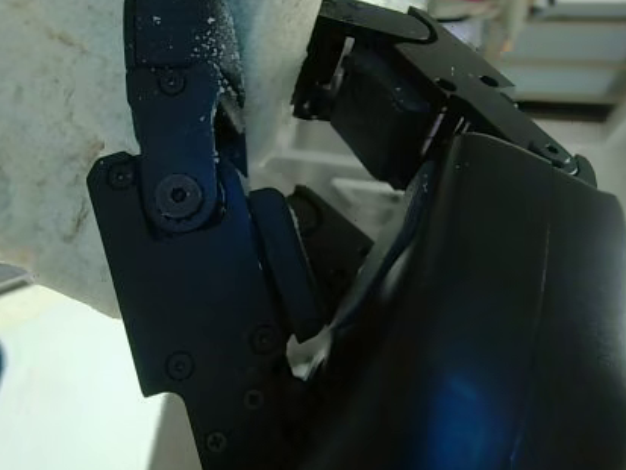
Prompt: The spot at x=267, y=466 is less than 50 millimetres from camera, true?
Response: No

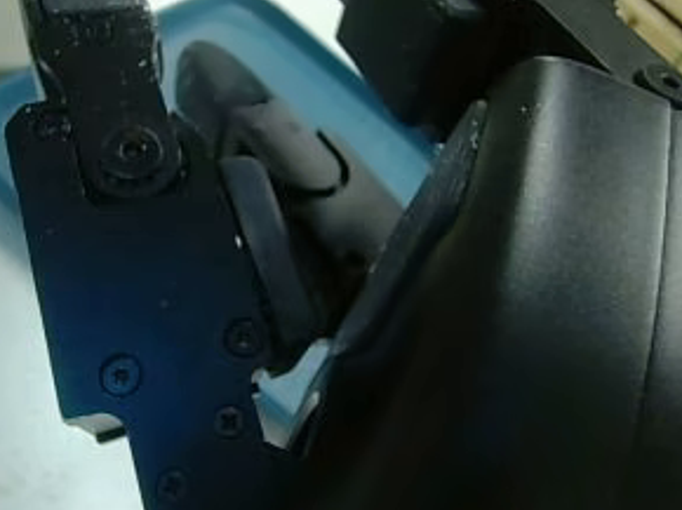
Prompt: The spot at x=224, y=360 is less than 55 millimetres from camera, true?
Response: No

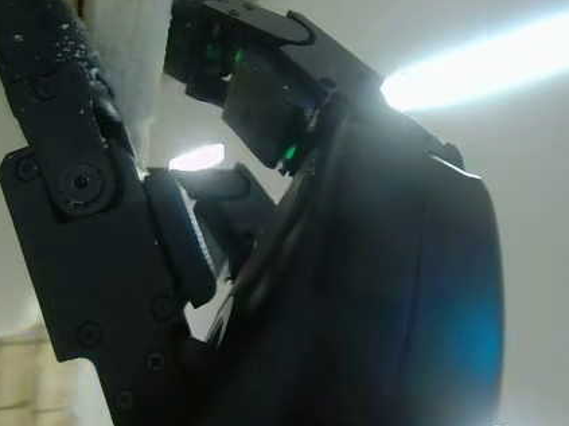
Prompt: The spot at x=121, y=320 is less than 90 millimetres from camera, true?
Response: Yes

